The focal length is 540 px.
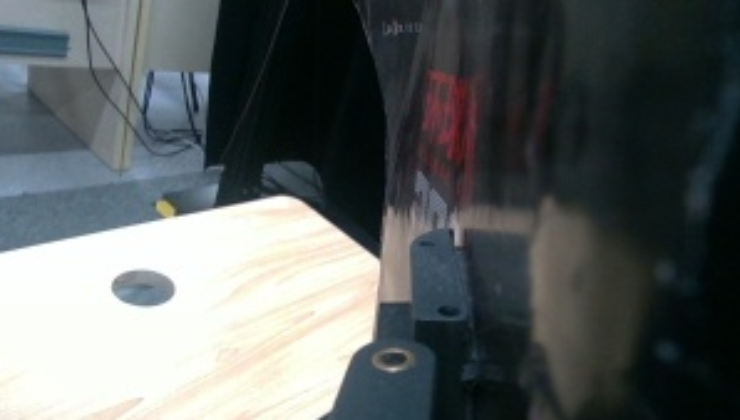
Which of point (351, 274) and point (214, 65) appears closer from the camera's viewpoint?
point (351, 274)

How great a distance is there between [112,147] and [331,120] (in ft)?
2.24

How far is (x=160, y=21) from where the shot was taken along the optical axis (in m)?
1.62

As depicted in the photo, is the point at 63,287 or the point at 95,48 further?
the point at 95,48

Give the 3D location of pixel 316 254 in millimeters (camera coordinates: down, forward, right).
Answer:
(50, 604, -58)

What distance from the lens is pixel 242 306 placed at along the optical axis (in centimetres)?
49.3

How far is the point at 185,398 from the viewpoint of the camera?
390 millimetres

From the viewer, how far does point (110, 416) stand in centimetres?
36.2

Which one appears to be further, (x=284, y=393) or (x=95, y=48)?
(x=95, y=48)

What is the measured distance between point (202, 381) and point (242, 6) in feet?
4.03

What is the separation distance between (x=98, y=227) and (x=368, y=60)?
2.895ft

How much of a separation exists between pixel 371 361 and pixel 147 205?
1.73m

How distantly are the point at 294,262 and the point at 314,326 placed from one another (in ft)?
0.32

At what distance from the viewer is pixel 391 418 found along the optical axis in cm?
6.2

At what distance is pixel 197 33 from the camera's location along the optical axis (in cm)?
171.8

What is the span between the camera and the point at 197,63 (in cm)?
177.7

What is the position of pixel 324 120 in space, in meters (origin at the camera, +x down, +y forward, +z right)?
(-0.283, 1.763, -0.143)

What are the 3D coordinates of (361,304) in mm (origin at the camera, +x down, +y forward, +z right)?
(98, 553, -8)

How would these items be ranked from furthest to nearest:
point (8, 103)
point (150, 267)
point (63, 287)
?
point (8, 103)
point (150, 267)
point (63, 287)

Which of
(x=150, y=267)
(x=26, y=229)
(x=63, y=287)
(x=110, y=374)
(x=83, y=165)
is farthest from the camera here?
(x=83, y=165)

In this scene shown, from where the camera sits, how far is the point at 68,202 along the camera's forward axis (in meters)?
1.56

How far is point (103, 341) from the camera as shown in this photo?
1.352ft

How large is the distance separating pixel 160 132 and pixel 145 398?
5.698 ft
